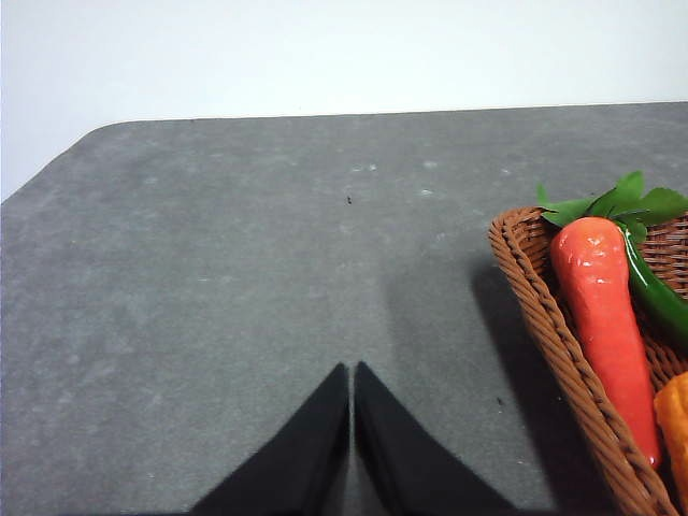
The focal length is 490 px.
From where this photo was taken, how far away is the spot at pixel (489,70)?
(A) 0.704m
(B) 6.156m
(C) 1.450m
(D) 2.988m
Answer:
(A) 0.704m
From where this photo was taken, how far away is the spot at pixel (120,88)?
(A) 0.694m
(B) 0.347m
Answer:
(A) 0.694m
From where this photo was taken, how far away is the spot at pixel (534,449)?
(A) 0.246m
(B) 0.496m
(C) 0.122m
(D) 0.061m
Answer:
(A) 0.246m
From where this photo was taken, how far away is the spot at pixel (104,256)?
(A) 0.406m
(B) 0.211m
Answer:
(A) 0.406m
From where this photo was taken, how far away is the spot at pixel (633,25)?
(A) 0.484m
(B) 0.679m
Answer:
(B) 0.679m
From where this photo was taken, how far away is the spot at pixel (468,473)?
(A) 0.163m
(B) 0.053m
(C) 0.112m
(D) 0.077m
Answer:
(D) 0.077m
